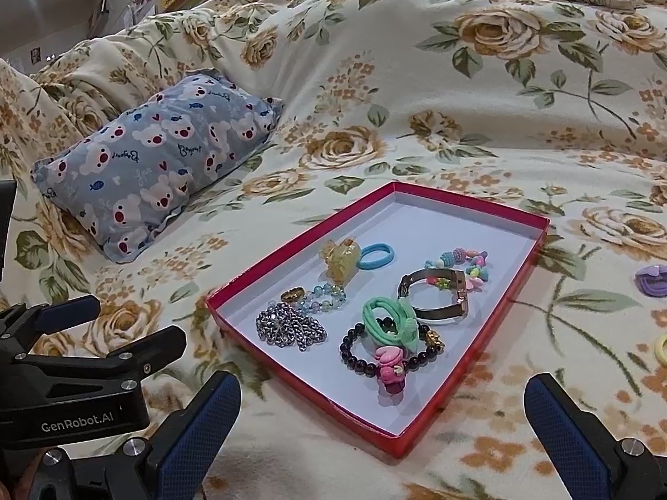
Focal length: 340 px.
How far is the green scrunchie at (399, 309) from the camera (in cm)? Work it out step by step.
Actual size ≈ 3.9 cm
Opposite edges: (364, 325), (418, 325)
Apparent size = 418 − 364 = 54 px
Depth = focal length × actual size / apparent size = 340 × 3.9 / 54 = 24.6 cm
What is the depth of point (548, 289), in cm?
28.6
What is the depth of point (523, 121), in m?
0.529
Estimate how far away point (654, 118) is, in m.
0.409
